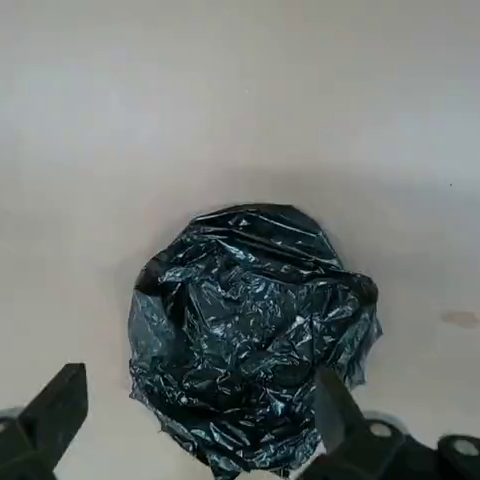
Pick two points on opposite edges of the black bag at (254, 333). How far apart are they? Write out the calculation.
True size ≈ 33.3 cm
Edge pixels: (161, 425), (336, 255)
Size in pixels = √((336 - 161)² + (425 - 255)²) = 244 px
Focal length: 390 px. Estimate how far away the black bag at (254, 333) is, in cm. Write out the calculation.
Distance from the camera = focal length × true size / size in pixels = 390 × 33.3 / 244 = 53.2 cm
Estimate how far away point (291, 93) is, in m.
0.479
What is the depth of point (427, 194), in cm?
50.8
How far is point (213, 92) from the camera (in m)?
0.480
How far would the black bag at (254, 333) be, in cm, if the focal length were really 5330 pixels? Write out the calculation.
Distance from the camera = focal length × true size / size in pixels = 5330 × 33.3 / 244 = 727.4 cm
